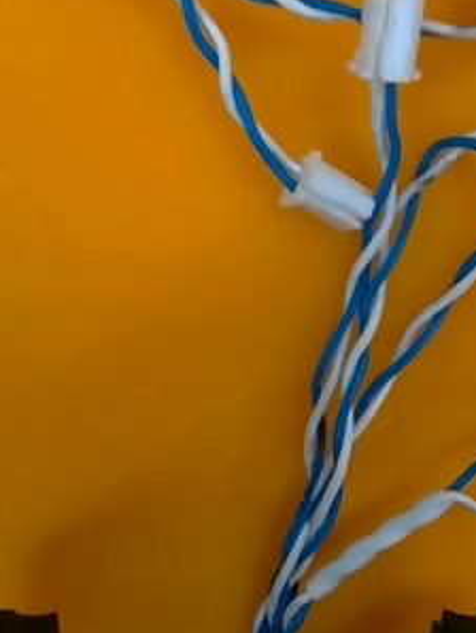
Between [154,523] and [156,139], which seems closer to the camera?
[156,139]

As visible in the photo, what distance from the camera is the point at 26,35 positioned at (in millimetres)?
82

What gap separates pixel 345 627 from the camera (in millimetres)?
115

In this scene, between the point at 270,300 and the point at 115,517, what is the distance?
0.113ft

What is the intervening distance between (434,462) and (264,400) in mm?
23

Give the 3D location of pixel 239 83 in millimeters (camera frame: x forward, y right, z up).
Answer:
(82, 0, 23)

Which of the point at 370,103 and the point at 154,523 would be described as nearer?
the point at 370,103

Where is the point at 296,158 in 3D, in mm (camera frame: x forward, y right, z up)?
(87, 6, 17)

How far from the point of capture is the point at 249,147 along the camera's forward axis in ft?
0.286

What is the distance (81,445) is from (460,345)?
1.81 inches

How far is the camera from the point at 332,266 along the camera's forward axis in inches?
3.66

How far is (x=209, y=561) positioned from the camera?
11.0cm

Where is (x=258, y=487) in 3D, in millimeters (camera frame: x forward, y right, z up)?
(105, 3, -21)

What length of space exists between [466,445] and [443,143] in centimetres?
3.8

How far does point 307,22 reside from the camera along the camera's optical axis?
0.082 meters

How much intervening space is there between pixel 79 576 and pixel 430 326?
55 millimetres

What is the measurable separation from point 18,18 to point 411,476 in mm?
69

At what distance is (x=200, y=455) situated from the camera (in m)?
0.103

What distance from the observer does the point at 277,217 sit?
9.0 centimetres

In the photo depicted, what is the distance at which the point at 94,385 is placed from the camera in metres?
0.099

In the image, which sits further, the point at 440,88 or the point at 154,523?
the point at 154,523
